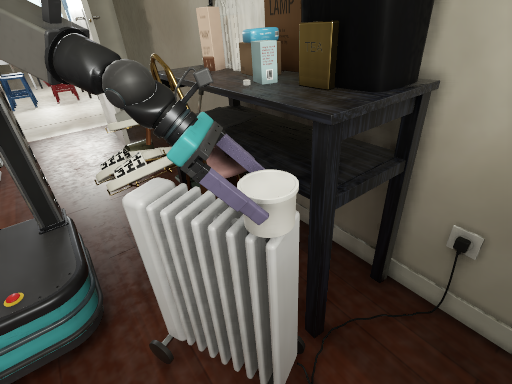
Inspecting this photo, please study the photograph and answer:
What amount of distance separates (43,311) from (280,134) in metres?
0.950

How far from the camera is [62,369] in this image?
0.913 m

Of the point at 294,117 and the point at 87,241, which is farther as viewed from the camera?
the point at 87,241

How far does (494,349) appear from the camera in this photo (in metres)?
0.881

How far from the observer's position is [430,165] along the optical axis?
875mm

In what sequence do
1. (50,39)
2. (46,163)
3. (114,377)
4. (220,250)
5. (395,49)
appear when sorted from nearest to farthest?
(50,39), (220,250), (395,49), (114,377), (46,163)

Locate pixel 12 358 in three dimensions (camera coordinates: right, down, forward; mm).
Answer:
(-700, 479, 821)

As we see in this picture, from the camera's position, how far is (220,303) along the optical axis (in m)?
0.708

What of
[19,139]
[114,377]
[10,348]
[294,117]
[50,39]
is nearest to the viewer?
[50,39]

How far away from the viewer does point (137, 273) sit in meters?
1.253

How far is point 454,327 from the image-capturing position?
0.950 meters

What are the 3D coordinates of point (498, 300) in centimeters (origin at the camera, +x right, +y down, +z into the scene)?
(72.2, 32.3, 85.1)

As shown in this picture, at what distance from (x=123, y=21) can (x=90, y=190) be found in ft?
6.090

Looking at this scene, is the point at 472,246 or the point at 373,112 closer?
the point at 373,112

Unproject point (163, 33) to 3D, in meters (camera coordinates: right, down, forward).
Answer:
(-0.688, -1.179, 2.125)

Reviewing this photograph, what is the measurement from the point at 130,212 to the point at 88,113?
3.927 meters

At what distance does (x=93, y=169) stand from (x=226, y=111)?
1.394 metres

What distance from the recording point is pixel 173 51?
2.093m

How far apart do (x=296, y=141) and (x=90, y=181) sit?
5.561ft

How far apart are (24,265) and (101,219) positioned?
706mm

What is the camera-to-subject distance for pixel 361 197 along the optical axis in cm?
113.9

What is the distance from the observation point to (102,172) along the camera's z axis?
1.034 m

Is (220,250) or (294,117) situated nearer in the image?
(220,250)
